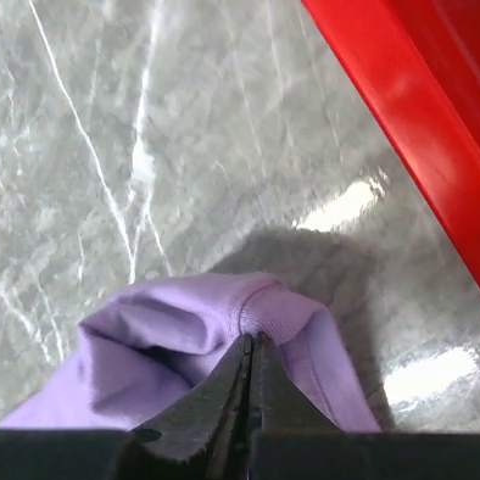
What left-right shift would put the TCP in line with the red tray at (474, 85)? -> Right: 68 mm.
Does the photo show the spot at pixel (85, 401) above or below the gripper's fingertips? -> Below.
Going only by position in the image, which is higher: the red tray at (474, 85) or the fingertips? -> The red tray at (474, 85).
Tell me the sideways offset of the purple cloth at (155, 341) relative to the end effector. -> Left: 39 mm.
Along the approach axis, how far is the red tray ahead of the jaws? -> Roughly 63 mm.
